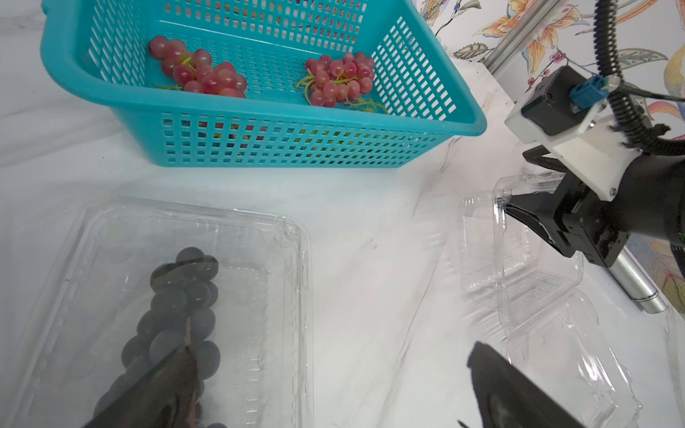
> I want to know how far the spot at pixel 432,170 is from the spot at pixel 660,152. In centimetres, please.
21.7 centimetres or so.
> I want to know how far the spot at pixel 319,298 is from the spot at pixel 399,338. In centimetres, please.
8.1 centimetres or so.
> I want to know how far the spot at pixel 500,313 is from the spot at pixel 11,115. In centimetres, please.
47.9 centimetres or so.
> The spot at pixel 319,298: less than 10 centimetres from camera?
No.
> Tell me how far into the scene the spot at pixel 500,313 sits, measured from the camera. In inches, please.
Somewhere near 12.8 inches.
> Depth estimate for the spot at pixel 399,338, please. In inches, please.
10.2 inches, roughly.
